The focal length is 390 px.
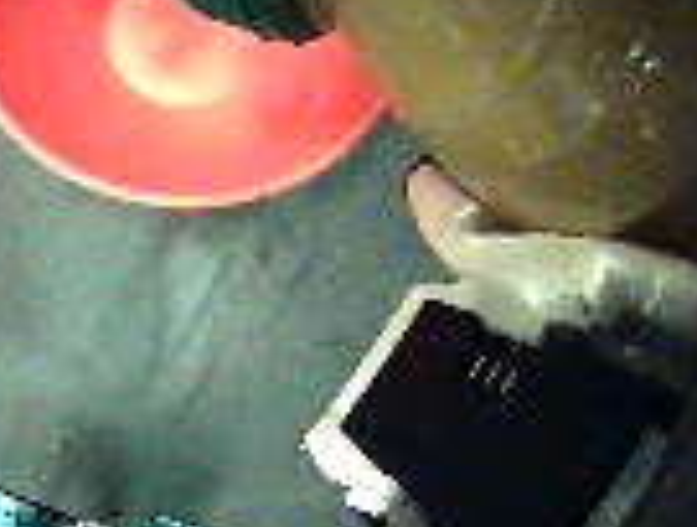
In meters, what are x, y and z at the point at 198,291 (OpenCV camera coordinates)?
(-0.090, 0.016, 0.233)

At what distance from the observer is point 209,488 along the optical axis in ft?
0.88

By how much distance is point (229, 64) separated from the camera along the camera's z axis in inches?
7.77

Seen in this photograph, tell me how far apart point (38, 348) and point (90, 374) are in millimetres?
39

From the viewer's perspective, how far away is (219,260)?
0.23 m

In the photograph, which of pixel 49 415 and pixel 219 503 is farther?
pixel 219 503

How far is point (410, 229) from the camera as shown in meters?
0.28

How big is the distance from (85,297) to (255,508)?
0.740 feet

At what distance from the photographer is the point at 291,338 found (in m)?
0.26

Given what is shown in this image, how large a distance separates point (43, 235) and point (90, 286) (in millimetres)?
43

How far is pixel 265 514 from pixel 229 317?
0.613 ft

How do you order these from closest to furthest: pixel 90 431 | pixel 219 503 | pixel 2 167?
pixel 2 167, pixel 90 431, pixel 219 503

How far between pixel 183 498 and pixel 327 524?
0.14 meters

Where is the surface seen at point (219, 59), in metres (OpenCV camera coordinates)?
(-0.061, -0.111, 0.196)

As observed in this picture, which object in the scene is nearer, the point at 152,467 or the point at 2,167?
the point at 2,167

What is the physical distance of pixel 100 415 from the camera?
22.3cm

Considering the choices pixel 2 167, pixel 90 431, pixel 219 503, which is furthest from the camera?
pixel 219 503

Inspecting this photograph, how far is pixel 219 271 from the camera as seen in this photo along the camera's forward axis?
0.23 metres

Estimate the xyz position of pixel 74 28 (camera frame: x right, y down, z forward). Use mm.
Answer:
(-116, -119, 146)

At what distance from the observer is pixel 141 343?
225 mm

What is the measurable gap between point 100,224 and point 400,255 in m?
0.19

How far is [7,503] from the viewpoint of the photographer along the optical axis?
298 millimetres

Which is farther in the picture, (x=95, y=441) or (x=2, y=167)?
(x=95, y=441)
